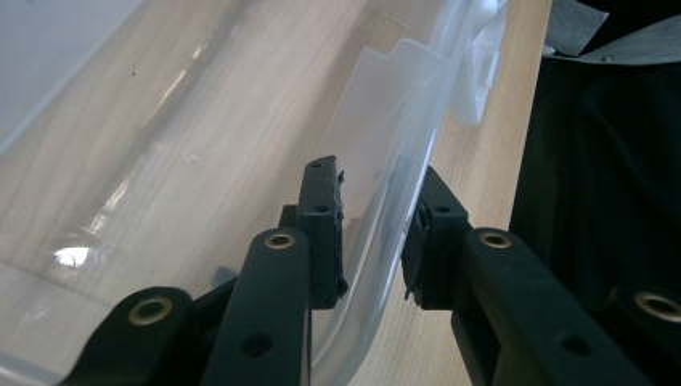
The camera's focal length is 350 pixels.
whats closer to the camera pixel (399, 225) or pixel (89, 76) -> Pixel (399, 225).
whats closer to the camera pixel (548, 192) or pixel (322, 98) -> Pixel (322, 98).
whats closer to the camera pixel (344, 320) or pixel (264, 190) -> Pixel (344, 320).
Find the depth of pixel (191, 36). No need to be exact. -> 19 cm.
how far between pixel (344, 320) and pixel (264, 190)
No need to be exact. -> 10 cm.
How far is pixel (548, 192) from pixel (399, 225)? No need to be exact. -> 21 cm.
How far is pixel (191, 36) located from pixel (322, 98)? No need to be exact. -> 8 cm.
